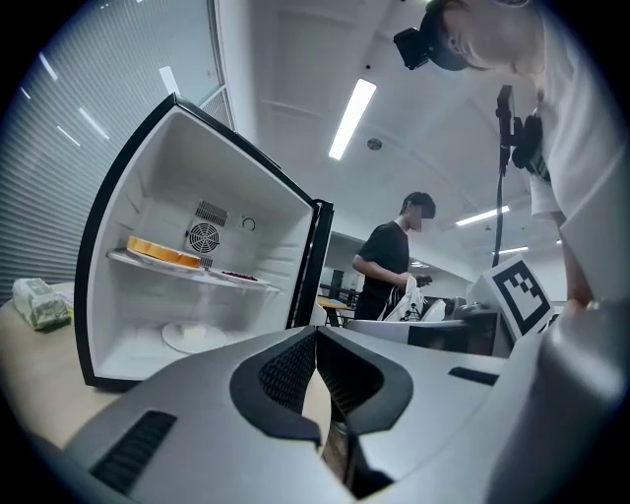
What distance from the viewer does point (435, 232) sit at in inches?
146.64

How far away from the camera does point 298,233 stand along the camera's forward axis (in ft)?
1.315

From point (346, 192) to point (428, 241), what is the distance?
2807mm

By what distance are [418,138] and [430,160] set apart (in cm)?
59.8

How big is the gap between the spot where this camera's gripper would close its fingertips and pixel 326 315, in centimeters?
31.2

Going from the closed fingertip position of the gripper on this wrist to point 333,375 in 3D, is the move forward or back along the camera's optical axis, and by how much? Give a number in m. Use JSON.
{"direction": "back", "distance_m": 0.026}

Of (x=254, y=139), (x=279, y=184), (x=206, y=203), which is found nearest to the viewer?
(x=279, y=184)

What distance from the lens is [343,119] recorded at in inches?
56.23

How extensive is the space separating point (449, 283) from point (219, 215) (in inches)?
254.08

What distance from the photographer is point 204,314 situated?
0.357 m

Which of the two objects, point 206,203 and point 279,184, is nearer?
point 279,184

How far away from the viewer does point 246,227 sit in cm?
46.6

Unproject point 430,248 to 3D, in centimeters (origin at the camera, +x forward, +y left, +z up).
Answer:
(374.3, -336.9, 16.4)

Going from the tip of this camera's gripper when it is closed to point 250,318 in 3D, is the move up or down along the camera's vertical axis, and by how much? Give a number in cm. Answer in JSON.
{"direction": "down", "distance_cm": 14.6}

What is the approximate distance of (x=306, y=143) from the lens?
2340 mm

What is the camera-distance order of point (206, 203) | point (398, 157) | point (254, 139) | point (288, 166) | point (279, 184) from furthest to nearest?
point (288, 166), point (398, 157), point (254, 139), point (206, 203), point (279, 184)

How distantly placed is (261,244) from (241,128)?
1.979m

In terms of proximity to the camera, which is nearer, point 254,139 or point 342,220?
point 254,139

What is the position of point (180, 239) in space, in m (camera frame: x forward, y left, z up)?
(0.307, 0.349, 0.037)

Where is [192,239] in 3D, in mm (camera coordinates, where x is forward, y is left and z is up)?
(326, 324, 38)

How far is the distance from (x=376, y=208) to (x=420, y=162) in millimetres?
1397

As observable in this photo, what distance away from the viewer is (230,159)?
24.0cm

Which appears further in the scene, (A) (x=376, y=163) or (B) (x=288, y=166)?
(B) (x=288, y=166)

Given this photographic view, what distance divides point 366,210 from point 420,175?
4.773ft

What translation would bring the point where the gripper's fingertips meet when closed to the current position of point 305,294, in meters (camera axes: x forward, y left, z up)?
(0.258, 0.033, -0.050)

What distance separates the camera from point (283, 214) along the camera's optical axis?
0.426 metres

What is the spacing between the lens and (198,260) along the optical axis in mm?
246
